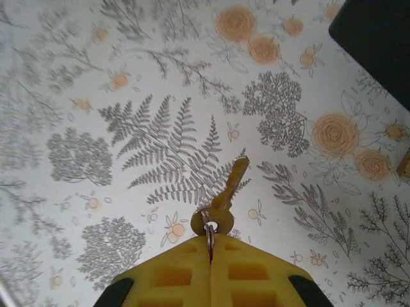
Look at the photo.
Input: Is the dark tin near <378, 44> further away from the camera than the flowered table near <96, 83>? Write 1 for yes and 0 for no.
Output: 0
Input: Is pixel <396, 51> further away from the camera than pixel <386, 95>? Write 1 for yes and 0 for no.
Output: 0
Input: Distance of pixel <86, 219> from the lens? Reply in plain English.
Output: The depth is 0.225 m.
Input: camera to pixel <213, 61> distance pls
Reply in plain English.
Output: 0.248 m from the camera.
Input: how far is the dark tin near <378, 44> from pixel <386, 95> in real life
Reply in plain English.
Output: About 0.050 m.
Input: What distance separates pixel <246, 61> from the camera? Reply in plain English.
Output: 0.246 m or so.
